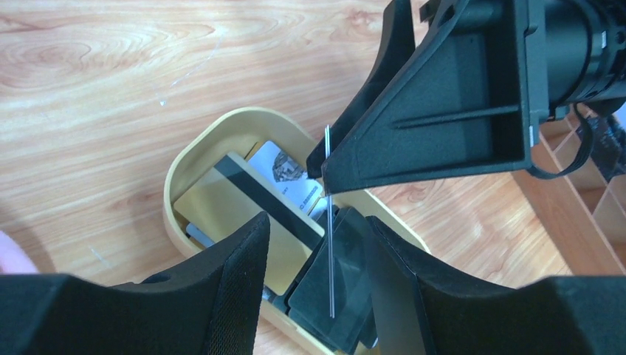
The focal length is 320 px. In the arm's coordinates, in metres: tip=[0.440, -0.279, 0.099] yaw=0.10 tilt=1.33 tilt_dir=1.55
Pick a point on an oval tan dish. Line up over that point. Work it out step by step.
Oval tan dish: at (249, 126)
Going straight down, the gripper lands at: (262, 252)
Offset right in the image: about -0.028 m
Offset up in the image: about 0.075 m
Image right, in the arm's axes = (cos(yaw), sin(yaw)) = (cos(0.10), sin(0.10)) = (0.995, 0.100)
Image up, in the arm's axes = (-sin(yaw), cos(yaw)) = (-0.100, 0.995)
Move = offset right * image right + offset up * image up = -0.028 * (0.995, 0.100) + 0.075 * (-0.100, 0.995) = (-0.035, 0.072) m
Goal = tip + move = (0.440, -0.279) + (-0.035, 0.072) = (0.405, -0.207) m
Length of the move = sqrt((-0.035)^2 + 0.072^2) = 0.080 m
Lined up already (within 0.02 m)? 0.080 >= 0.02, so no
